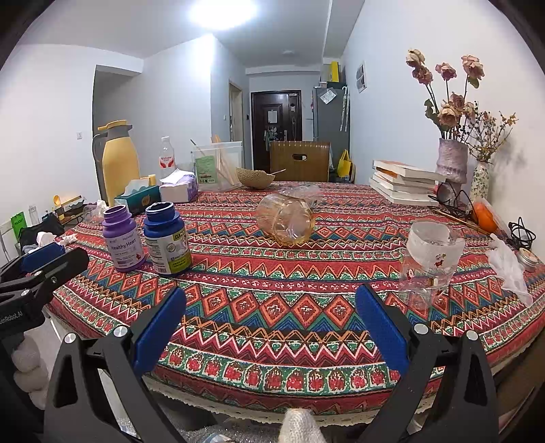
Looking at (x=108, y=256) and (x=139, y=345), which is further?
(x=108, y=256)

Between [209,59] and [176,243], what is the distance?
3.174 m

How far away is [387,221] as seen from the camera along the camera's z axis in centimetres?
42.9

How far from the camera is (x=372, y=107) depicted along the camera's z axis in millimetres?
1689

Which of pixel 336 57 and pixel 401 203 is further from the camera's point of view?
pixel 336 57

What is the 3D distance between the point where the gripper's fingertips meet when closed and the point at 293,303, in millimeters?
114

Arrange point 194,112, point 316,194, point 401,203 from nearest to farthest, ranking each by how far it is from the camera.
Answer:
point 316,194 → point 401,203 → point 194,112

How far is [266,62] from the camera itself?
11.432 feet

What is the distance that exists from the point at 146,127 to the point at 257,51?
2419 mm

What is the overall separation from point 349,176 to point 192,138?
2.304 metres

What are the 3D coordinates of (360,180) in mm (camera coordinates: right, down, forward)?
(1106, -566, 2392)

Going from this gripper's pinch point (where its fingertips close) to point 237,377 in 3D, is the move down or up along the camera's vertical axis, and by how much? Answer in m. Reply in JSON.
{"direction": "down", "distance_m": 0.091}

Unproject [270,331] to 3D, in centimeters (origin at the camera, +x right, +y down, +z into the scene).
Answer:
(-0.1, 10.5, 19.1)

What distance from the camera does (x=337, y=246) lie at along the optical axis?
0.349 metres

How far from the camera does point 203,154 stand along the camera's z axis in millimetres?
688

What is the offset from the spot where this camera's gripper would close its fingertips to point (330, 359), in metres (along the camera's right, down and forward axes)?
(0.052, 0.083, 0.026)

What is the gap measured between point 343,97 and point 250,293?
3.300 metres

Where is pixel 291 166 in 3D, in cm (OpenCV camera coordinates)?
(13.1, -38.3, 131.7)

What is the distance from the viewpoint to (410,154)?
107.7cm

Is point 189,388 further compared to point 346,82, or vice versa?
point 346,82

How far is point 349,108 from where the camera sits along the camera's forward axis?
262.5 cm

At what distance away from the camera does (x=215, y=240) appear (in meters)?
0.383

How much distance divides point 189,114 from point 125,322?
310.1 cm

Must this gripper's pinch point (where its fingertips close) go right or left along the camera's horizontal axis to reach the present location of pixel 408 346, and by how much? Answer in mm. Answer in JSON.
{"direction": "right", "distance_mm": 50}

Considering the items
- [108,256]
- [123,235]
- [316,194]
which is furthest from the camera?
[316,194]

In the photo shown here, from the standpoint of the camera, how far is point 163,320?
0.079 m

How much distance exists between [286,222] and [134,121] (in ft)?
12.156
